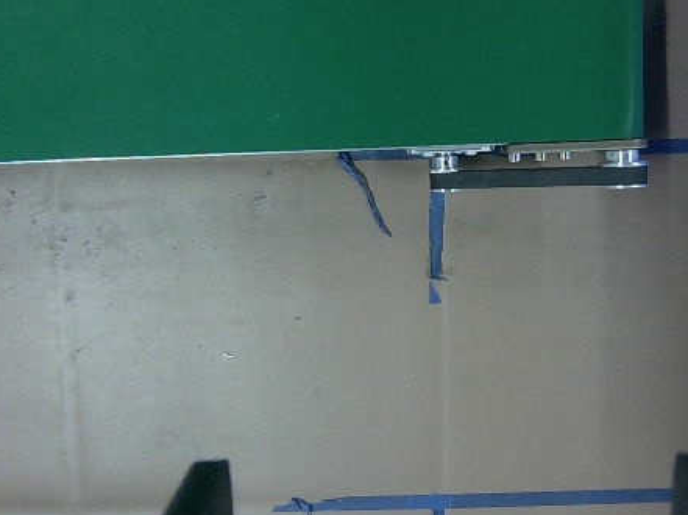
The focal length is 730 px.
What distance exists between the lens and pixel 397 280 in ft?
1.594

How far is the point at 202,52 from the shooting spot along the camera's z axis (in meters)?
0.402

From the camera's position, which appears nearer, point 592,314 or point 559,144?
point 559,144

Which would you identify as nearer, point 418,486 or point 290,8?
point 290,8

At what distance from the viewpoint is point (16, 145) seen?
41.3cm

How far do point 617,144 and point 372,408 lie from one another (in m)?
0.237

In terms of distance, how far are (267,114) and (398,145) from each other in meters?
0.075

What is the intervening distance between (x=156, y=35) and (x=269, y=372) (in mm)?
229

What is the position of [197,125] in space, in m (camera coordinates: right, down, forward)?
(-0.081, -0.073, 0.406)

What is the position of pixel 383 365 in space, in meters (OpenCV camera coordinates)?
(0.027, 0.073, 0.495)

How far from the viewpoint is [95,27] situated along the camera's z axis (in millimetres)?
403

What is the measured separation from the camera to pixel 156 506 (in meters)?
0.519

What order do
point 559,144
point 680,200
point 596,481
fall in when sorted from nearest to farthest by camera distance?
point 559,144 → point 680,200 → point 596,481

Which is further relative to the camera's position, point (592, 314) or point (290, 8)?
point (592, 314)

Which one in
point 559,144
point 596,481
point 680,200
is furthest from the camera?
point 596,481

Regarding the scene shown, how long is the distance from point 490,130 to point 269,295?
0.189 meters

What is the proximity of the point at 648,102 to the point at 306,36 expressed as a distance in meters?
0.229

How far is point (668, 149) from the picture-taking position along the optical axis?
462 mm

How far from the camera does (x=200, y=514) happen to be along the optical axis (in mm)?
129

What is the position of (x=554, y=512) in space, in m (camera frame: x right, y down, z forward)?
(0.146, 0.176, 0.504)

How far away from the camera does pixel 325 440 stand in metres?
0.505

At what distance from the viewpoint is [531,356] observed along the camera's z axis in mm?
489

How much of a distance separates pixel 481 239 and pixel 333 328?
4.56 inches
